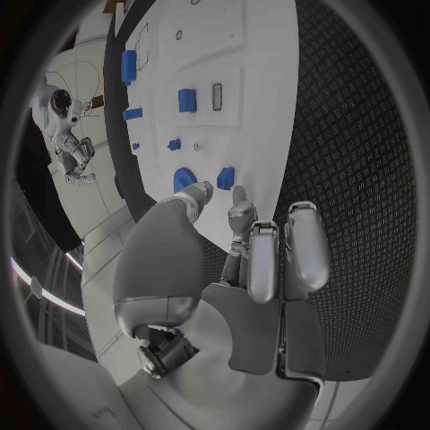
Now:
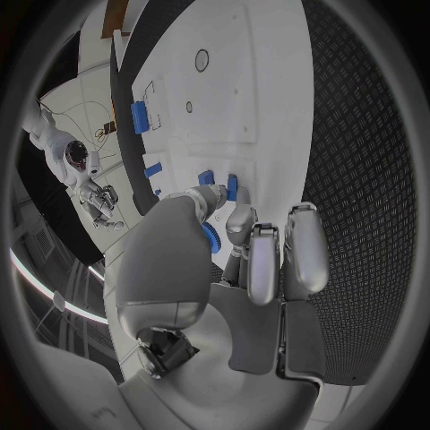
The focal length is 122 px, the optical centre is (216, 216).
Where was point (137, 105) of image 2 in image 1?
[128, 53]
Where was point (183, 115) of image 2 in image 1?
[171, 43]
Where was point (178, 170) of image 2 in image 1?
[159, 110]
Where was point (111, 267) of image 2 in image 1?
[90, 255]
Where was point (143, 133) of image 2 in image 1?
[129, 86]
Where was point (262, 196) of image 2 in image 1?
[249, 103]
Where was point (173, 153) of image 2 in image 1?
[156, 93]
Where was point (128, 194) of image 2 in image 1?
[111, 178]
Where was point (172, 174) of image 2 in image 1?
[152, 117]
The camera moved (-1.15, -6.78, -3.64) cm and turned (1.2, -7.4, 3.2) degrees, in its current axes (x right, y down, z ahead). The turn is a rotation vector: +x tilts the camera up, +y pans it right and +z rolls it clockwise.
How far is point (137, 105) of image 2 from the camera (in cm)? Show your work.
Match in image 1: (128, 53)
Lens distortion: too large to triangulate
Estimated depth ~ 18.9 cm
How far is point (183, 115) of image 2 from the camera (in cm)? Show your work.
Match in image 1: (171, 43)
Lens distortion: too large to triangulate
Estimated depth ~ 14.3 cm
